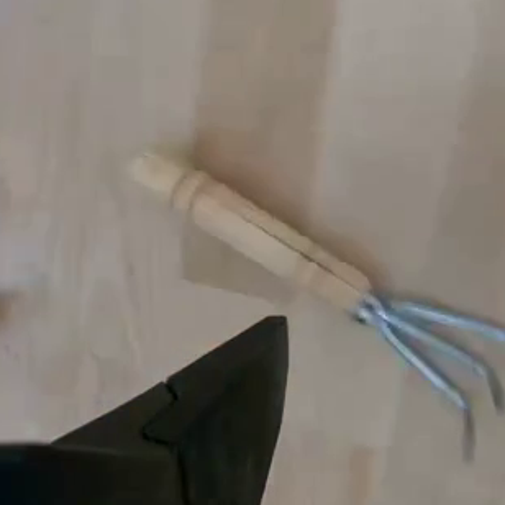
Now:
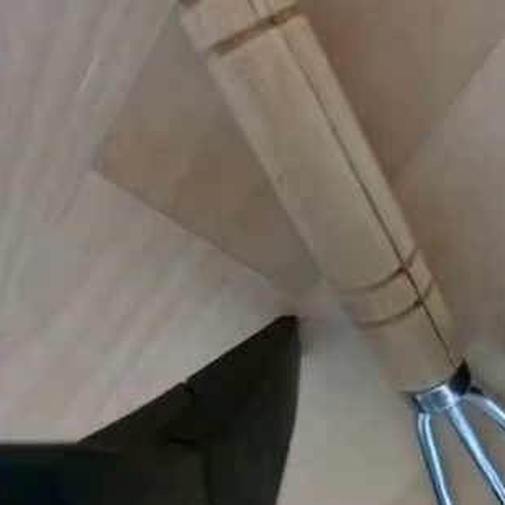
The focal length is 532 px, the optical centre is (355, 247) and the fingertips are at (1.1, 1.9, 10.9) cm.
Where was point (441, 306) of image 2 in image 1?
[348, 274]
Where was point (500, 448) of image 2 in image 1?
[443, 332]
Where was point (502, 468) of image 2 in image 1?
[450, 344]
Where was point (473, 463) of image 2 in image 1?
[432, 348]
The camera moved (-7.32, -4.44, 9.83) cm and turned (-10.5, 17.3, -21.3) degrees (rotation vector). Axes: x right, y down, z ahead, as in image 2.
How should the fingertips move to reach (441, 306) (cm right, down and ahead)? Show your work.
Same point in image 1: (348, 274)
Lens distortion: small
Corrected for the turn = (348, 274) rotated by (10.5, -17.3, 21.3) degrees = (193, 141)
Parallax in x = 193 - 441 = -248 px
Pixels from centre = 193 - 355 = -162 px
Depth = (focal length * move right - pixels from centre * move ahead) / parallax = (532 * (-7.32) - (-162) * 9.83) / (-248) = (-3894.24 - (-1592.46)) / (-248) = -2301.78 / (-248) = 9.3 cm
Right of the camera = (x - centre x) * depth / focal length = (441 - 355) * 9.3 / 532 = 1.5 cm
Down from the camera = (y - centre y) * depth / focal length = (306 - 247) * 9.3 / 532 = 1.0 cm
From the fingertips = (right, down, depth) - fingertips = (1.5, 1.0, 9.3) - (1.1, 1.9, 10.9) = (0.4, -0.9, -1.6) cm
Would the fingertips close on that exact spot? maybe
